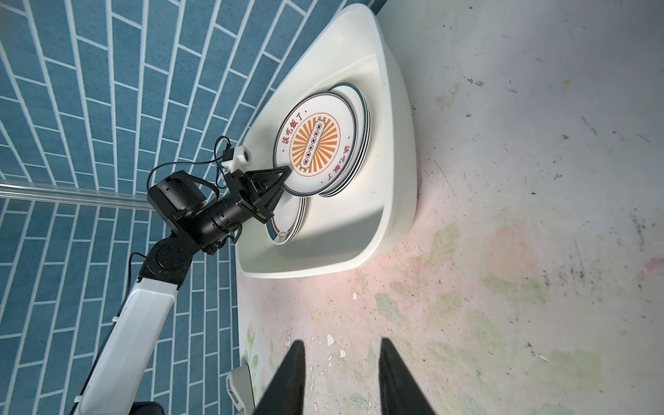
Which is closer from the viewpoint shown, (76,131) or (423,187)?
(423,187)

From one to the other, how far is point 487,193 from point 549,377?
0.160 metres

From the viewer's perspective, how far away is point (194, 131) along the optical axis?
1.867 ft

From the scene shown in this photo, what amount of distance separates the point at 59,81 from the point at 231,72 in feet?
0.926

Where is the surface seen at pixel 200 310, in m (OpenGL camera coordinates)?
(-0.443, -0.288, -0.758)

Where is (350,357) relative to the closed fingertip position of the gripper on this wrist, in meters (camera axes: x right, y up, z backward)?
(0.023, -0.159, -0.278)

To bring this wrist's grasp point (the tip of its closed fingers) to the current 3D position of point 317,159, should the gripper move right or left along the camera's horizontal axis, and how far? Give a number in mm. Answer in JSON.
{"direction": "left", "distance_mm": 32}

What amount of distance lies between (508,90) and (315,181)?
0.901ft

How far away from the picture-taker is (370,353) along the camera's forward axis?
1.121 feet

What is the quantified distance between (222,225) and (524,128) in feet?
1.404

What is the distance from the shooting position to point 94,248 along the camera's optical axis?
659 mm

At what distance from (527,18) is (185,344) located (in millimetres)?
968

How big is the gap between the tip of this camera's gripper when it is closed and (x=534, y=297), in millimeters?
214

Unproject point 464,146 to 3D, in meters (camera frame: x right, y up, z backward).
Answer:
(0.146, 0.074, -0.267)

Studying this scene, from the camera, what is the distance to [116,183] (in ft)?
2.223

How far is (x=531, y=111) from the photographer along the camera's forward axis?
0.733 ft

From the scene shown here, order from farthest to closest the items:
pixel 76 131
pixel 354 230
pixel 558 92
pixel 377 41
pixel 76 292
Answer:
pixel 76 292 → pixel 76 131 → pixel 354 230 → pixel 377 41 → pixel 558 92

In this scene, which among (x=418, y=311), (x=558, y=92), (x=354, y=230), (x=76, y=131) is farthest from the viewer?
(x=76, y=131)

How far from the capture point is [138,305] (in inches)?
13.12

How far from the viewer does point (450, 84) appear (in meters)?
0.284

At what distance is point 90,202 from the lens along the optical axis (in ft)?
2.233

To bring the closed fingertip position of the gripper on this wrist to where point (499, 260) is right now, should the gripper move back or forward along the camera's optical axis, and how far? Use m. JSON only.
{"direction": "forward", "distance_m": 0.139}

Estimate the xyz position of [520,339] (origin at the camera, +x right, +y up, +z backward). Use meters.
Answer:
(0.169, -0.106, -0.216)

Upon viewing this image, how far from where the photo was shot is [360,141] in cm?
35.1

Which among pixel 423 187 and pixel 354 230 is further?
pixel 354 230

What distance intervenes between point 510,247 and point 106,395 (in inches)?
19.93

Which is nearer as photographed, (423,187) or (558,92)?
(558,92)
